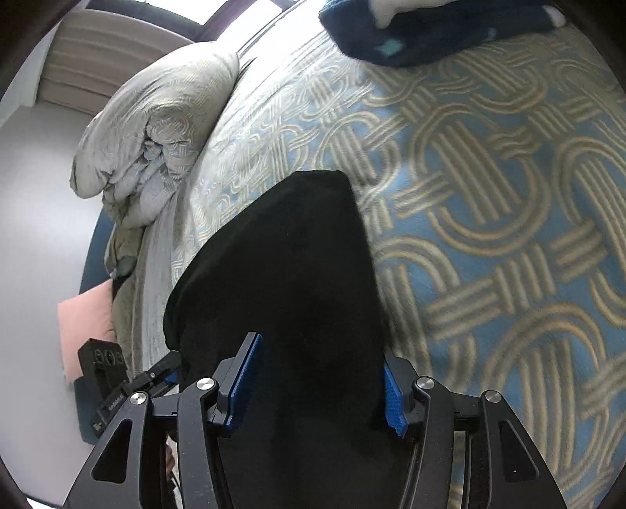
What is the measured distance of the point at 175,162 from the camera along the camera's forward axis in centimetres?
46.2

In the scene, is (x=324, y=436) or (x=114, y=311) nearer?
(x=324, y=436)

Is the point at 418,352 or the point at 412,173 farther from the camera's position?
the point at 412,173

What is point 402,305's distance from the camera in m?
0.103

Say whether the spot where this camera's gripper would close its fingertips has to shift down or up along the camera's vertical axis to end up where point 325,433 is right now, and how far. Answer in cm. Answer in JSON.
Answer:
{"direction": "down", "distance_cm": 4.7}

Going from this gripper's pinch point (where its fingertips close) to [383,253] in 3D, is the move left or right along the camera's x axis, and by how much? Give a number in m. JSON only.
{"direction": "right", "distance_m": 0.033}

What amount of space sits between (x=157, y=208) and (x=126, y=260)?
36.7 centimetres

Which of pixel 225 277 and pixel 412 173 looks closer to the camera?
pixel 412 173

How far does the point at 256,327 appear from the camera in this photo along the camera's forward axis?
0.495 ft

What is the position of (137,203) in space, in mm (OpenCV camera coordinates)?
(-626, -249, 665)

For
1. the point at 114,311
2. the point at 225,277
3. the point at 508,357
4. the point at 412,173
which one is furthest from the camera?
the point at 114,311

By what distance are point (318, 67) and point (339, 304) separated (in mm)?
272

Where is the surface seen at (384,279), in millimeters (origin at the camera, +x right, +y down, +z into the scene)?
(33, 3, 113)

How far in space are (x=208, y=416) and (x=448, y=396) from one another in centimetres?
8.1

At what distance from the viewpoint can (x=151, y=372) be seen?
0.193 m

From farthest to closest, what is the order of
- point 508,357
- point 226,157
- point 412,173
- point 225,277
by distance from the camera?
point 226,157
point 225,277
point 412,173
point 508,357

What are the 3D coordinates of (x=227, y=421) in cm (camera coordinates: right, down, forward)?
(-2.8, 4.8, 6.5)

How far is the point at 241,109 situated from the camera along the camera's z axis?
13.91 inches

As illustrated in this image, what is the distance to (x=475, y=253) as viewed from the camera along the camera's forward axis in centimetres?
8.6

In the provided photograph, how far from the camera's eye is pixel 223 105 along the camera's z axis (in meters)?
0.496

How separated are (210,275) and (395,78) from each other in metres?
0.213

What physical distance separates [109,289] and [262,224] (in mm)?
1148

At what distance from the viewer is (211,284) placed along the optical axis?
0.182m

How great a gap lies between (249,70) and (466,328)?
0.689 metres

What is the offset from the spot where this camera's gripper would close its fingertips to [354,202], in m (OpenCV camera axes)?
(0.022, -0.078, 0.004)

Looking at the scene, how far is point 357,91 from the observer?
6.12 inches

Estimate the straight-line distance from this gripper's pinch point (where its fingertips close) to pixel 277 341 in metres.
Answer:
0.025
